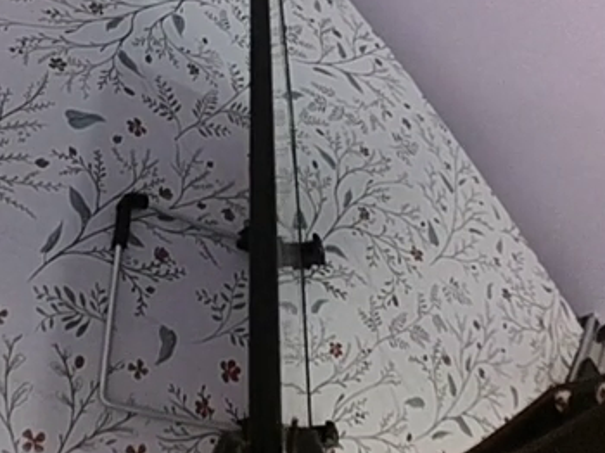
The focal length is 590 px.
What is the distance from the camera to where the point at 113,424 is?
12.65 inches

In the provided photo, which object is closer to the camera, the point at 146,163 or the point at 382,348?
the point at 146,163

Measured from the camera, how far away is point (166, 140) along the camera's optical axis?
45.8cm

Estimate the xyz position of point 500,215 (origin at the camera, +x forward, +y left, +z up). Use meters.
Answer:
(0.782, -0.272, 0.011)

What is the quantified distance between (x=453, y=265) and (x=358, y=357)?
0.212 metres

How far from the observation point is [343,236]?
54.2cm

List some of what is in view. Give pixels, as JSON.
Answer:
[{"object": "bent wire leg", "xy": [108, 344]}]

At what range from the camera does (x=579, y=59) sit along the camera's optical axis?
0.718 m

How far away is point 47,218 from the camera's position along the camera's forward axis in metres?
0.357

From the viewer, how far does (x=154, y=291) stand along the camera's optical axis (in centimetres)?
38.6

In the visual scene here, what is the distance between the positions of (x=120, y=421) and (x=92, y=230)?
128 mm

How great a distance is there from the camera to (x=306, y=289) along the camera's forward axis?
479 mm

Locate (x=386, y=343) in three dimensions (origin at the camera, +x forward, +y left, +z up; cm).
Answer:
(50.5, -7.3, -10.2)

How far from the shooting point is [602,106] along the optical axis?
2.364 ft

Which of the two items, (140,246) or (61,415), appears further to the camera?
(140,246)

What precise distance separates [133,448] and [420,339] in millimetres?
302

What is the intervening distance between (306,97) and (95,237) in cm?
31.6

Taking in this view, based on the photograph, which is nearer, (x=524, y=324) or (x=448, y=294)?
(x=448, y=294)
